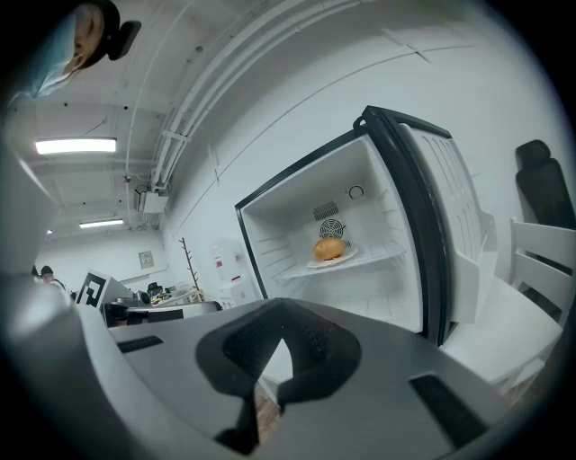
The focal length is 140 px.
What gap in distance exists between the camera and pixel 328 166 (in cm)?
28.6

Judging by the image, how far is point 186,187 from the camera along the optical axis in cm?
210.5

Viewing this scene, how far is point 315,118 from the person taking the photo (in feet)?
2.87

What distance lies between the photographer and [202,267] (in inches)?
79.28

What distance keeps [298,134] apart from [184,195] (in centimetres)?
232.4

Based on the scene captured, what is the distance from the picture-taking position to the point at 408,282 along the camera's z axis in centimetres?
24.0

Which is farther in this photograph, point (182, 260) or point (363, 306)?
point (182, 260)

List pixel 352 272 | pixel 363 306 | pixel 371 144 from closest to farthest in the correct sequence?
1. pixel 371 144
2. pixel 363 306
3. pixel 352 272

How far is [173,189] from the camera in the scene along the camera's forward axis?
2520 mm

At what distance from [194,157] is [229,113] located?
3.279ft

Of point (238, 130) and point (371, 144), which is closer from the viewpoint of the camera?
point (371, 144)

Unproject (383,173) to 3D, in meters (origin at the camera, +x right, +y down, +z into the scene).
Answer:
(0.175, -0.104, 0.202)

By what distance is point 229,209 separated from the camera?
4.921 ft

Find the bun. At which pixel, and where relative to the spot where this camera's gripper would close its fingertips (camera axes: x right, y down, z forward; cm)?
(328, 248), offset (12.6, -0.6, 25.9)

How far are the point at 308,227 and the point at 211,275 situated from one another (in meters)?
1.92

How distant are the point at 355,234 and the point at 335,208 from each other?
0.368ft

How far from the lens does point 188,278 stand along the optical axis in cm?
241.0

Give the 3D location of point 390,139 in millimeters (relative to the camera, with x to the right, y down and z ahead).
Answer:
(164, -145, 158)
